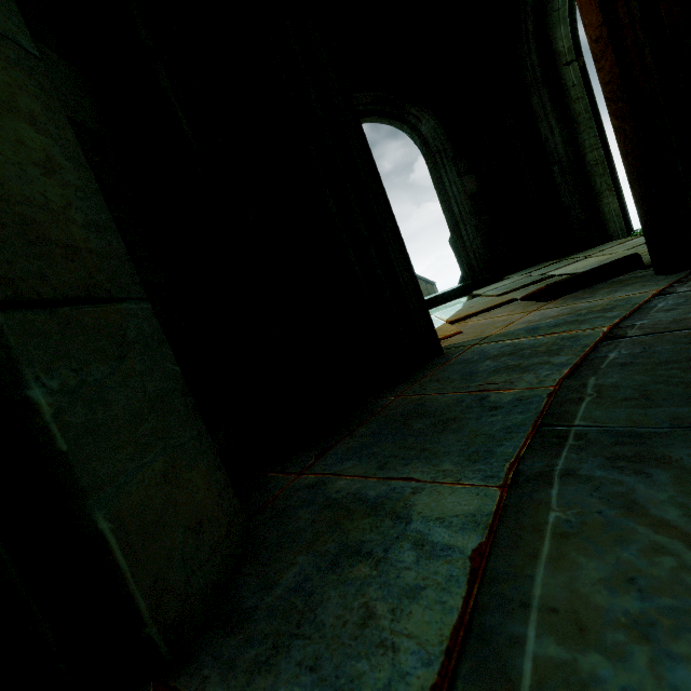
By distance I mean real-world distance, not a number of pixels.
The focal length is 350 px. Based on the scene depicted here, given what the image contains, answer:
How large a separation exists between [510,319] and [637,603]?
2.84m

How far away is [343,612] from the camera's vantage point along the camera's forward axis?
0.79 metres

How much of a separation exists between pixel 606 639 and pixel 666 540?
0.83ft

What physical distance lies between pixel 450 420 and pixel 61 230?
153cm

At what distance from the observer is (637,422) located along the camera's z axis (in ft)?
3.41

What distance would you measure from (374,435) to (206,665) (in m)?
1.08

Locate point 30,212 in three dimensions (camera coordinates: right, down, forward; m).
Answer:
(-0.79, -0.34, 0.87)

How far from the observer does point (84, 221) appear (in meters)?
1.03

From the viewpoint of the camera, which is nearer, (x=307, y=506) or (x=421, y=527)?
(x=421, y=527)

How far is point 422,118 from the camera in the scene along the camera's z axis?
7.61 meters

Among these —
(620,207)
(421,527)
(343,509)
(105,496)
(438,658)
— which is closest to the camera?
(438,658)

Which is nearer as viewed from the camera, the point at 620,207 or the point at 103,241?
the point at 103,241

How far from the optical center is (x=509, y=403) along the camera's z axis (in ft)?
4.91

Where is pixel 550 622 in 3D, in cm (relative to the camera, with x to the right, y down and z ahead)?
(36, 48, 60)

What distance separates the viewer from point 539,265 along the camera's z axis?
6.55m

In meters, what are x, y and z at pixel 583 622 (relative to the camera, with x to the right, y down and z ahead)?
(0.40, 0.47, 0.58)

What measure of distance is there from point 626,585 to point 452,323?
11.8ft

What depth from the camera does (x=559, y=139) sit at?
6.04m

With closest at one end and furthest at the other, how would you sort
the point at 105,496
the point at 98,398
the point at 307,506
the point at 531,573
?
the point at 531,573, the point at 105,496, the point at 98,398, the point at 307,506

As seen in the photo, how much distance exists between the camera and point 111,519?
0.79 m

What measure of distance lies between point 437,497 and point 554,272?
509 cm

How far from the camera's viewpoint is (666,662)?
19.6 inches

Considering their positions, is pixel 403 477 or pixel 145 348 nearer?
pixel 145 348
